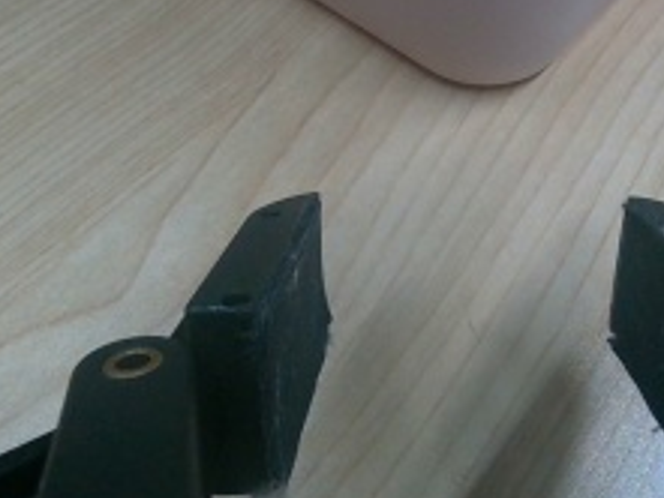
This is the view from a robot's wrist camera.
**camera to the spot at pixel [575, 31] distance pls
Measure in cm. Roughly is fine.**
13cm

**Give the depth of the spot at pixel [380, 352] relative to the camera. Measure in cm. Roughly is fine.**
12cm

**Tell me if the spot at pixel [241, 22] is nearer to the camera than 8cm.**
no

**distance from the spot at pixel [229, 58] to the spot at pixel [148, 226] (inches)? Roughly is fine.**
2in

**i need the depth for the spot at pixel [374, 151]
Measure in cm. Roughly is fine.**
14cm

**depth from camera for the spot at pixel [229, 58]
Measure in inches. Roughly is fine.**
6in

